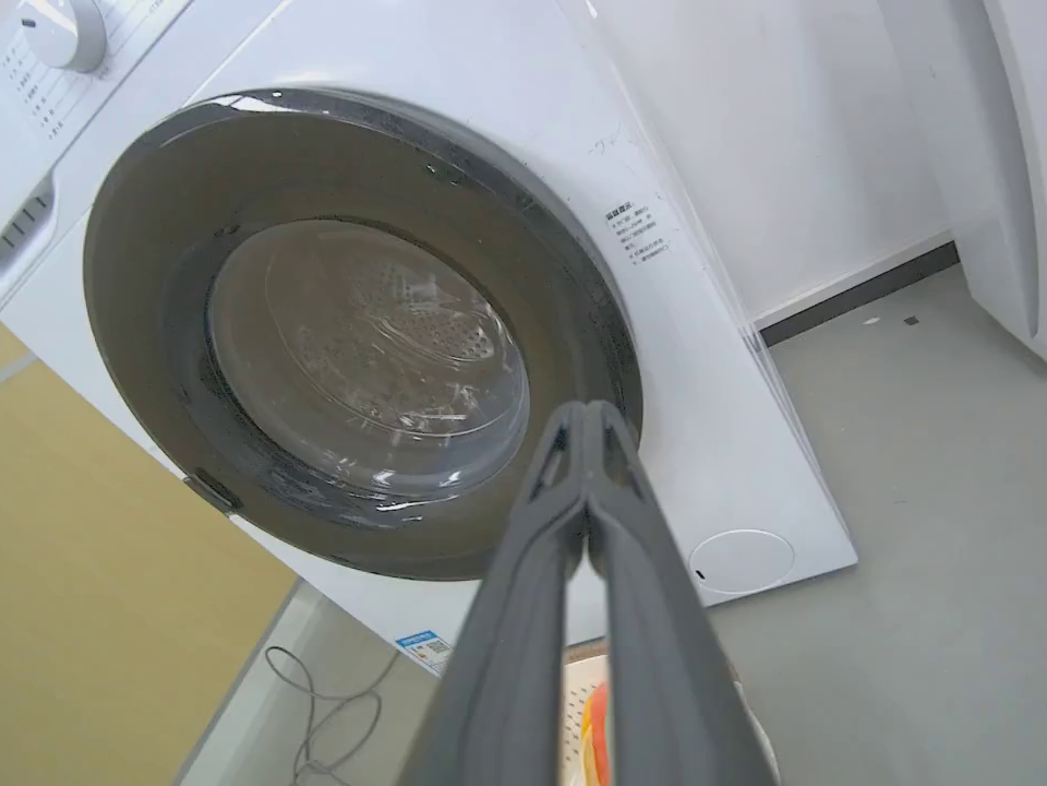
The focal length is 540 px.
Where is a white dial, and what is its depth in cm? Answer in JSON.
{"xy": [61, 32], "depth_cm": 36.1}
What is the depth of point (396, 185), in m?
0.36
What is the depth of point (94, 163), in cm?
42.3
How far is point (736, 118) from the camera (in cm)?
81.5
